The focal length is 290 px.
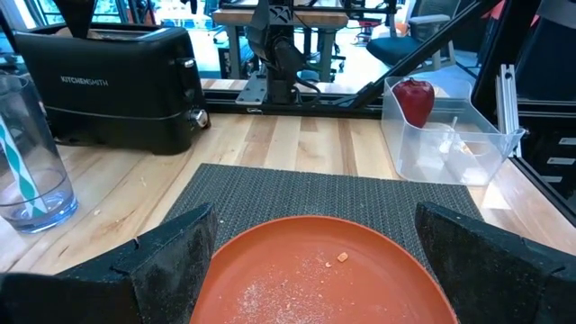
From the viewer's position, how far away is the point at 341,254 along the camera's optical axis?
27.7 centimetres

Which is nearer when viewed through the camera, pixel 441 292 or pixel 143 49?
pixel 441 292

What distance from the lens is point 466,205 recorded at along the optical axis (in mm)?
350

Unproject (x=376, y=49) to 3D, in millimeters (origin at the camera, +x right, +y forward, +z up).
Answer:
(694, 2355, 934)

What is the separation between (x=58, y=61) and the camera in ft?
1.23

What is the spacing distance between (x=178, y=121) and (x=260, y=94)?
19.5cm

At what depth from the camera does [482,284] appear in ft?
0.24

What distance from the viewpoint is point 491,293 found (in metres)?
0.07

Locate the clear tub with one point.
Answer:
(446, 135)

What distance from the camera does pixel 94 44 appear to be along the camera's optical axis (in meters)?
0.37

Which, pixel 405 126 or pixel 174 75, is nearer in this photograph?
pixel 405 126

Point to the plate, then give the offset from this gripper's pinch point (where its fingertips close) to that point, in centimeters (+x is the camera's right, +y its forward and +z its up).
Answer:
[314, 269], offset (1.1, 15.7, -7.7)

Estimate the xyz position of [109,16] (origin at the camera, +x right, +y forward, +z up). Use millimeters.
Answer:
(-2550, 4049, 2083)

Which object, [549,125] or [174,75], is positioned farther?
[549,125]

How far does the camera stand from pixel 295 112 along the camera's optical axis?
54.8cm

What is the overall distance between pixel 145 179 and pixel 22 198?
12.5 centimetres

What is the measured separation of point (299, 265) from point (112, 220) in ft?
0.73

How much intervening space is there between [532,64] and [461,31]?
3033 millimetres

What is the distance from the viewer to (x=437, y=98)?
518mm
